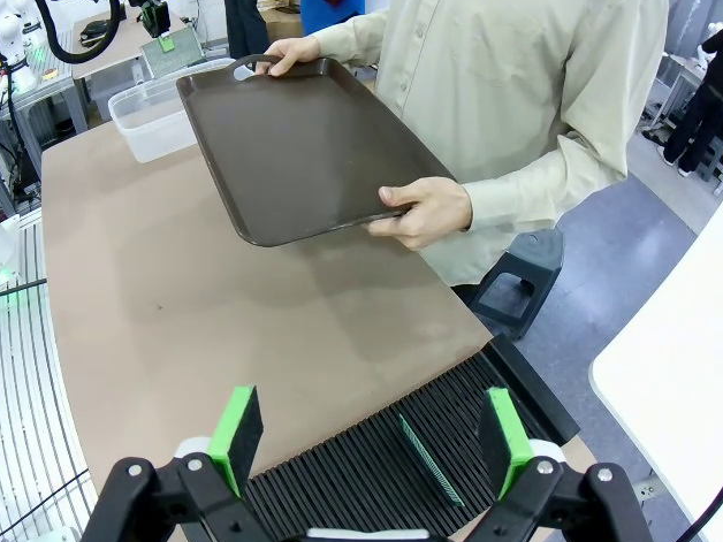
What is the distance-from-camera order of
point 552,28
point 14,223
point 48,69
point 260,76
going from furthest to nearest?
point 48,69 > point 14,223 > point 260,76 > point 552,28

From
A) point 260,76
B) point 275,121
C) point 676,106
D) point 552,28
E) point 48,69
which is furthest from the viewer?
point 676,106

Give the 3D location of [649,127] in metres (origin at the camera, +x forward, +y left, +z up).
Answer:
(3.015, -2.683, 1.367)

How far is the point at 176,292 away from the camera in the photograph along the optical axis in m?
0.59

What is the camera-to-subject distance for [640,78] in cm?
41.4

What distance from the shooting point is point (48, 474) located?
0.49 metres

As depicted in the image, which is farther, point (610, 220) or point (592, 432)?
point (610, 220)

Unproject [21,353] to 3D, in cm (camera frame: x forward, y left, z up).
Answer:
(61.0, 68.2, -15.9)

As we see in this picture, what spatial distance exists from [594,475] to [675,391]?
2.288 ft

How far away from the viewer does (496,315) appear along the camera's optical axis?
1606 millimetres

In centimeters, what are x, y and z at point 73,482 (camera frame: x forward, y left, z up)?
(49.2, 47.6, -34.3)

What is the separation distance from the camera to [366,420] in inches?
19.04

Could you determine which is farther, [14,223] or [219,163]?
[14,223]

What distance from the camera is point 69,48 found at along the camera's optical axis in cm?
153.7

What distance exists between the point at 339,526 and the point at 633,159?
11.257 feet

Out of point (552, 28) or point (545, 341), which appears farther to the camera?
point (545, 341)

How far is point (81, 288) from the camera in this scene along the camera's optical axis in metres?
0.57

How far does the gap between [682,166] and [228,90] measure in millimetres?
3713

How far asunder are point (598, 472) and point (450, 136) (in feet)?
1.83

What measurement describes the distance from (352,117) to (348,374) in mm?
381

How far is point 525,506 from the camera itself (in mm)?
75

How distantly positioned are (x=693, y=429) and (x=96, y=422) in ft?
3.07

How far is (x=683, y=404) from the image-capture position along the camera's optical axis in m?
0.54
